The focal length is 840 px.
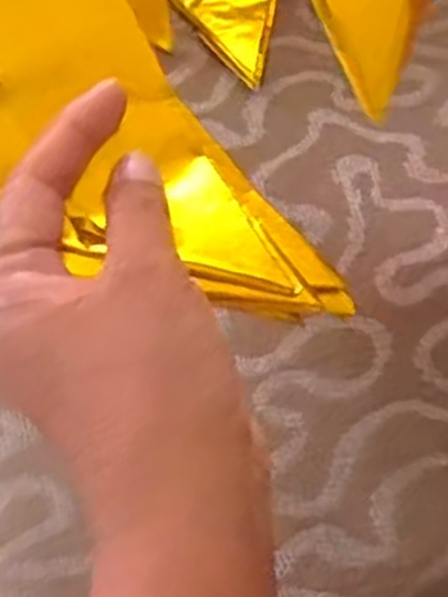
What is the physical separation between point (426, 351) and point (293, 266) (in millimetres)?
97

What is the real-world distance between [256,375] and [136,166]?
0.12 m

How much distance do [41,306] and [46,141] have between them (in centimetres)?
5.7

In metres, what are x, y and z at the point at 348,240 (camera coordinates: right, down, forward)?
(0.056, -0.026, 0.380)

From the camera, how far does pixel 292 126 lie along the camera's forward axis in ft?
1.35

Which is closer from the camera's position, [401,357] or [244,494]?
[244,494]

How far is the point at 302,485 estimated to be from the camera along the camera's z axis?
1.115 ft

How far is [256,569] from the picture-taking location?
219 millimetres

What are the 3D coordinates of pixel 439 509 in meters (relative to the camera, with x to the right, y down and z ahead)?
(0.088, 0.086, 0.339)

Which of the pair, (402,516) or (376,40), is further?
(402,516)

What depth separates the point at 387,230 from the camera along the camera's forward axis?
1.257 feet

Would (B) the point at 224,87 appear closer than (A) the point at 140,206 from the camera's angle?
No

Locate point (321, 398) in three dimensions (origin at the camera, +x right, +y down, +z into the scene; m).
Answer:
(0.041, 0.042, 0.351)

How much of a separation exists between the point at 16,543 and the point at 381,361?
168 millimetres

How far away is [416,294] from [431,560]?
0.366 ft

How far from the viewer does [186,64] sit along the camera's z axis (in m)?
0.42

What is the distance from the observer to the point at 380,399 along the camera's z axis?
352 mm

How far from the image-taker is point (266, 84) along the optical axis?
0.42 meters

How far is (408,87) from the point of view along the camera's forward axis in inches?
16.45

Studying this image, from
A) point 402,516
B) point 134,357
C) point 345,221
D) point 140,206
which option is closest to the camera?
point 134,357

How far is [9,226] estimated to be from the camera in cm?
25.9

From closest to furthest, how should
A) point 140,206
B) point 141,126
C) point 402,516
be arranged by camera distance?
1. point 140,206
2. point 141,126
3. point 402,516

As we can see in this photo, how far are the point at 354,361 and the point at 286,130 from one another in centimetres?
12.2
